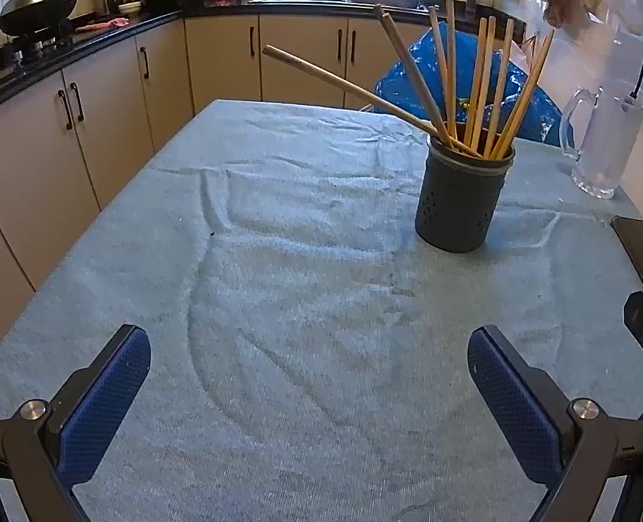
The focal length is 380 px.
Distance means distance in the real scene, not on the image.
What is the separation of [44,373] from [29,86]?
88.7 centimetres

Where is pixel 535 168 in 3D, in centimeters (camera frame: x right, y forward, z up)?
(31.4, 47.4, 12.6)

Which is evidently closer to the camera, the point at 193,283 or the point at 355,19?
the point at 193,283

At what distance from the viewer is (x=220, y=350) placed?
25.9 cm

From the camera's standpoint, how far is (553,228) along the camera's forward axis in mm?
378

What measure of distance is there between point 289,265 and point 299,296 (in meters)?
0.04

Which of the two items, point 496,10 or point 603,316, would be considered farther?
point 496,10

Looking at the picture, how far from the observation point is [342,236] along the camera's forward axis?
1.158ft

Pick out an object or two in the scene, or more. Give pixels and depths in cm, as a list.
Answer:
- blue-grey tablecloth (288, 313): 28.7 cm

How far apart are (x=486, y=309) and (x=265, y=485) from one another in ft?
0.72

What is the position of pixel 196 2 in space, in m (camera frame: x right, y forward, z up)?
(-0.546, 1.285, 1.111)

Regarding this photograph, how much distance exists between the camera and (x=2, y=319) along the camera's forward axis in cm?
73.3

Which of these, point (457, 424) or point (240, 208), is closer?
point (457, 424)

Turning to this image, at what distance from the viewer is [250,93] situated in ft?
4.93

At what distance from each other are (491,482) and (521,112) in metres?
0.30

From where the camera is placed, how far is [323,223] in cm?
36.4

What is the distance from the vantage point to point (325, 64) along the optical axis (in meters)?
1.36

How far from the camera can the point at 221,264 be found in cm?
31.8
